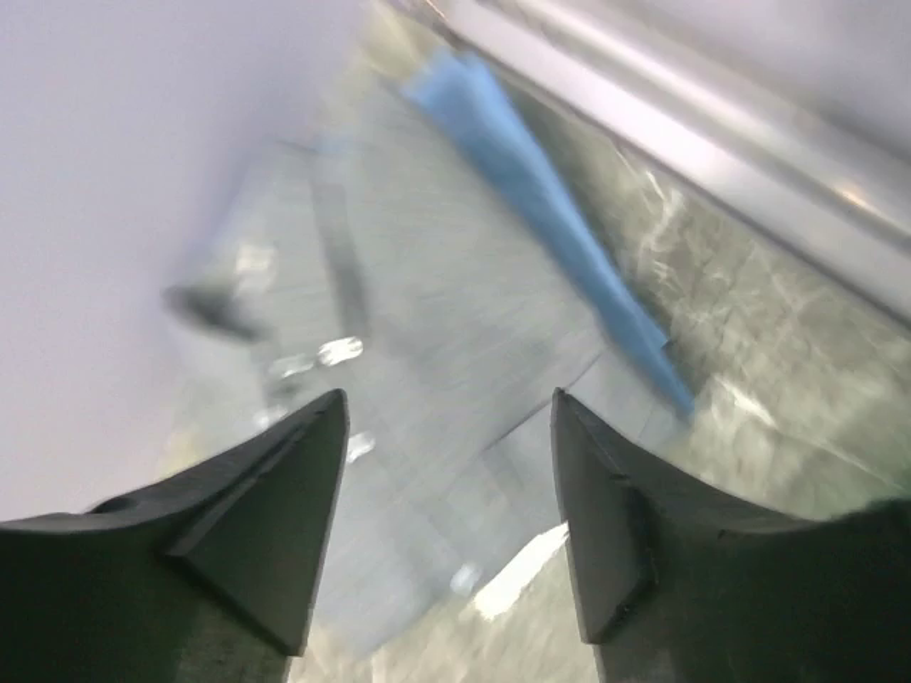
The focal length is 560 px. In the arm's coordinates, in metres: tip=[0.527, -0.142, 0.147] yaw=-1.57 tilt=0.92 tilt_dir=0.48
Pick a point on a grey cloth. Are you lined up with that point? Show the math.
Grey cloth: at (478, 323)
Spot straight below the gripper: (579, 364)
Gap right in the image ~ -0.044 m
Gap up in the image ~ 0.016 m
Image right, in the arm's axes = (cos(yaw), sin(yaw)) = (cos(-1.57), sin(-1.57)) = (0.001, -1.000)
Image up, in the arm's axes = (-sin(yaw), cos(yaw)) = (1.000, 0.001)
Move = gap right * image right + gap up * image up = -0.044 * (0.001, -1.000) + 0.016 * (1.000, 0.001) = (0.016, 0.044) m
Goal = tip + move = (0.527, -0.142) + (0.016, 0.044) = (0.543, -0.098) m
Distance to move = sqrt(0.016**2 + 0.044**2) = 0.047 m
Lined up (within 0.02 m)? 0.047 >= 0.02, so no
